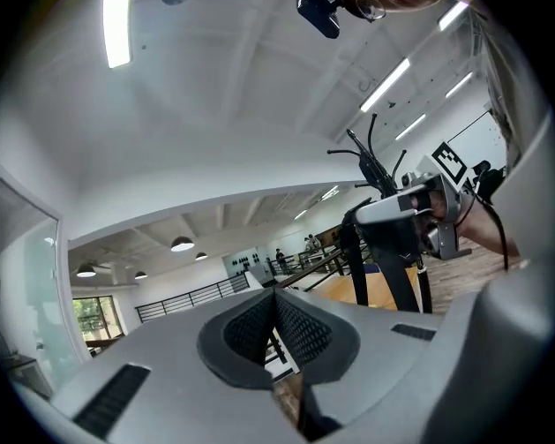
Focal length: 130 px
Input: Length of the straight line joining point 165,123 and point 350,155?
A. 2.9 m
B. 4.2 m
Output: B. 4.2 m
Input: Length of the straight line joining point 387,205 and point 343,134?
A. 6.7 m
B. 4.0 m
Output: B. 4.0 m
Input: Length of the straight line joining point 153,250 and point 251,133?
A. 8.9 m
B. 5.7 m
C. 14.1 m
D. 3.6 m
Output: B. 5.7 m
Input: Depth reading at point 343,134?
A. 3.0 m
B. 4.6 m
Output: A. 3.0 m
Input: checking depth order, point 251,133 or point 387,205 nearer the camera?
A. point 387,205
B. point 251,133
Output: A. point 387,205
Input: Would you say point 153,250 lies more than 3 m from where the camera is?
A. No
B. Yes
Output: B. Yes
